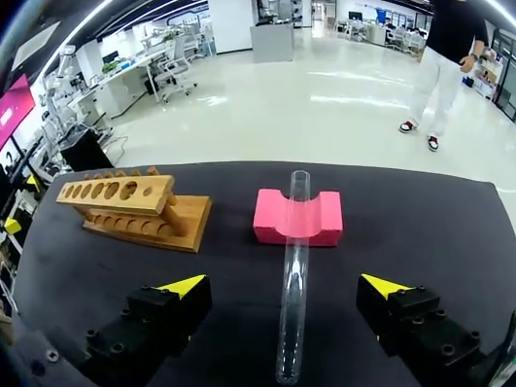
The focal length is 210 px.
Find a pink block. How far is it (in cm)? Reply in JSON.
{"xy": [323, 227], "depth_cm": 17.5}
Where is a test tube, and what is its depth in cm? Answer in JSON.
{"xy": [296, 213], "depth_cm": 19.9}
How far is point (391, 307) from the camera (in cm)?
6.9
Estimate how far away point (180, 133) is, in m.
1.739
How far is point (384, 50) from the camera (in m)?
3.863
